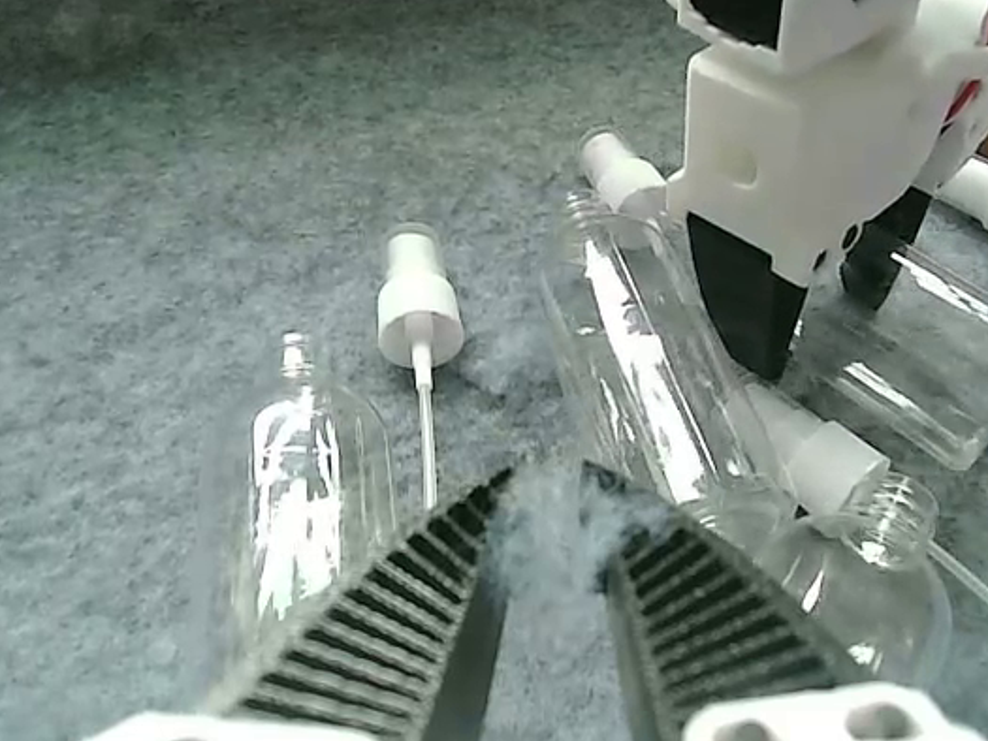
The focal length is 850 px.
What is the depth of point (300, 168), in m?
0.29
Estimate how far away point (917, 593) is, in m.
0.19
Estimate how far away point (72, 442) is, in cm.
21.7
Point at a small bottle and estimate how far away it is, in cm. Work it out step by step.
Position in the image: (298, 480)
Edges: (208, 502), (389, 484)
Span in the image = √((389 - 208)² + (502 - 484)²) = 182 px
Physical span ≈ 4.4 cm
Depth = focal length × physical span / span in the image = 850 × 4.4 / 182 = 20.5 cm
